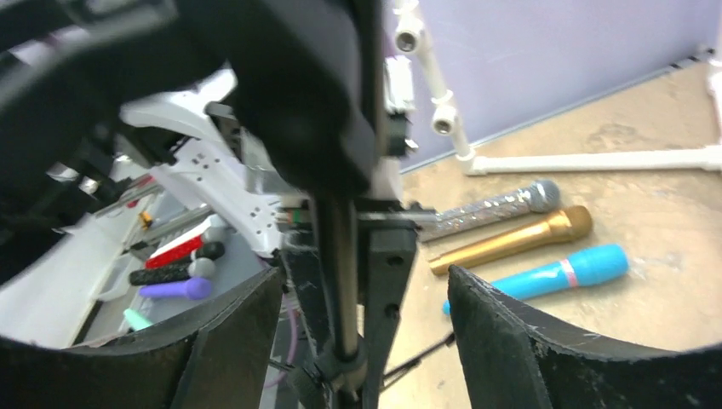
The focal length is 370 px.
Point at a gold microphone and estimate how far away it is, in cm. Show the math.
Pixel: (564, 226)
Opposite edges: (429, 263), (591, 218)
Apparent span = √((591 - 429)² + (263 - 218)²) = 168 px
Real span ≈ 23.3 cm
Distance from the camera = focal length · real span / apparent span = 370 · 23.3 / 168 = 51.3 cm
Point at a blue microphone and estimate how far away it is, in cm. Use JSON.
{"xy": [598, 264], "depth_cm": 44.6}
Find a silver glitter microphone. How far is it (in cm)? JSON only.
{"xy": [537, 198], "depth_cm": 54.8}
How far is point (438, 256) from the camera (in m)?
0.608
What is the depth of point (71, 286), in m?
2.366
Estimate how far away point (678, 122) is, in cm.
57.5
